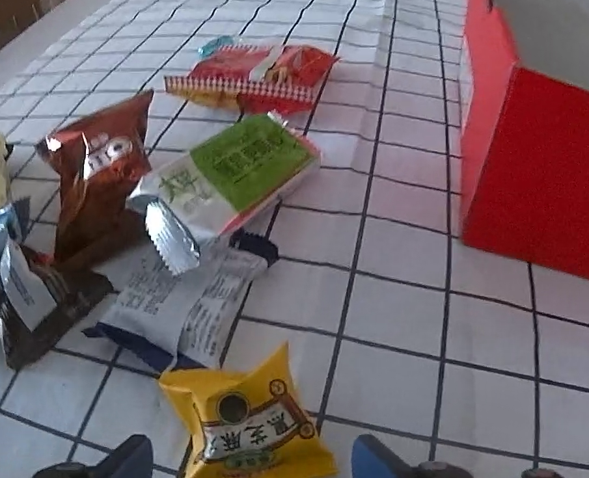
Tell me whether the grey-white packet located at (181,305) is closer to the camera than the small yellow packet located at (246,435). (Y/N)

N

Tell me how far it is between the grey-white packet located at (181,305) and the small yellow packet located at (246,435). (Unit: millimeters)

66 mm

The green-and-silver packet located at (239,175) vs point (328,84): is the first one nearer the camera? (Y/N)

Y

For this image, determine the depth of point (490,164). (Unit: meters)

0.208 m

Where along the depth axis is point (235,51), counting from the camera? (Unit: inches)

13.6 in

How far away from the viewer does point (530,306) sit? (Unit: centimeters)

22.3 cm

